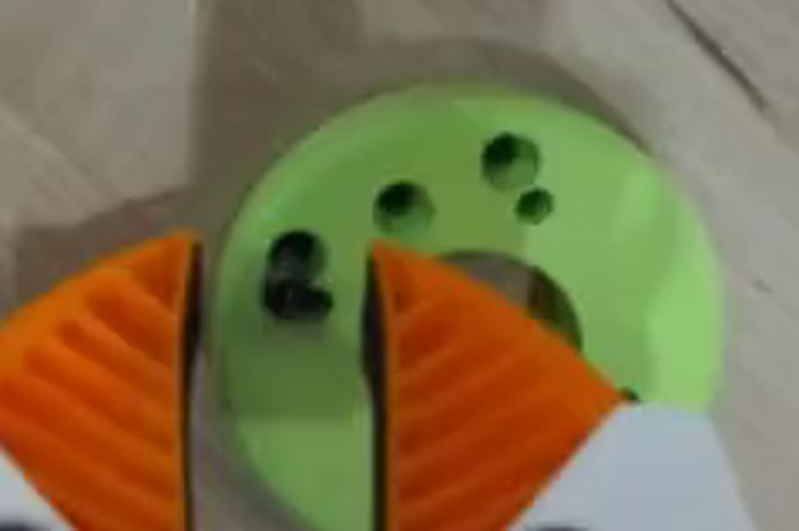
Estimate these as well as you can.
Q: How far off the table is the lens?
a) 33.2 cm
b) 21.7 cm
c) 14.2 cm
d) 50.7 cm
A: b
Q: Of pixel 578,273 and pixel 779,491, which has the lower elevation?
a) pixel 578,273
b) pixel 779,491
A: b
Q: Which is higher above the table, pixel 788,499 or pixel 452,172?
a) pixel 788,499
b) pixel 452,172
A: b
